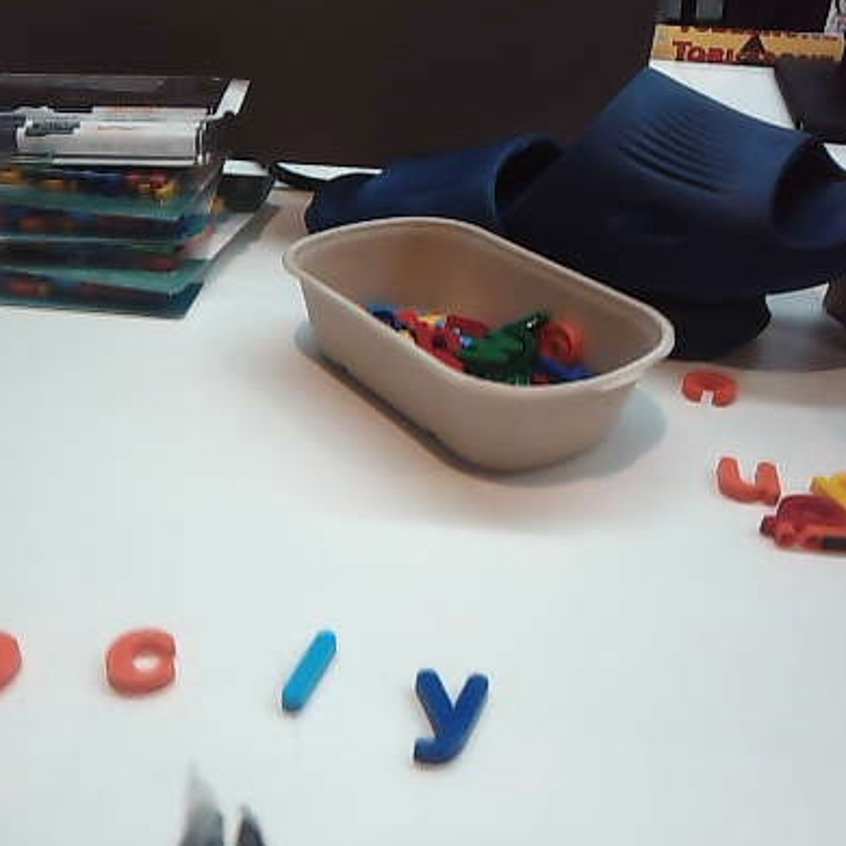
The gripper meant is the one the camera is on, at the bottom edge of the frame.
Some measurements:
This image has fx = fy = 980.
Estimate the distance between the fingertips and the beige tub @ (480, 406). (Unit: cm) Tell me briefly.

Estimated at 30.0 centimeters.

